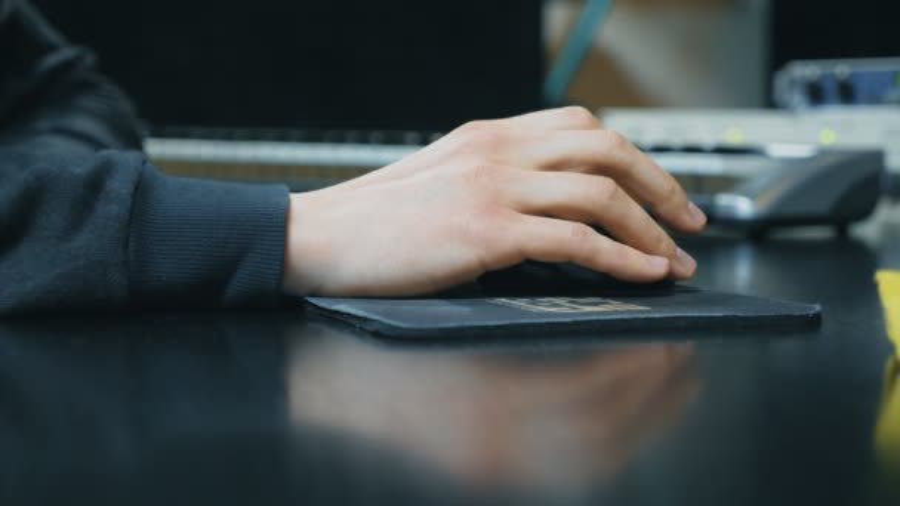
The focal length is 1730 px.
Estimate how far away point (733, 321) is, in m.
0.699
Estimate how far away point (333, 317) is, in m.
0.717
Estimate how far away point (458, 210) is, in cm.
74.1
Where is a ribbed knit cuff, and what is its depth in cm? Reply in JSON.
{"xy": [206, 243], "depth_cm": 74.4}
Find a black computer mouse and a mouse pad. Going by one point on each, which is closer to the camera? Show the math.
Black computer mouse: at (563, 281), depth ≈ 78.7 cm
Mouse pad: at (566, 312), depth ≈ 68.6 cm
Depths: 68.6 < 78.7
Closer: mouse pad
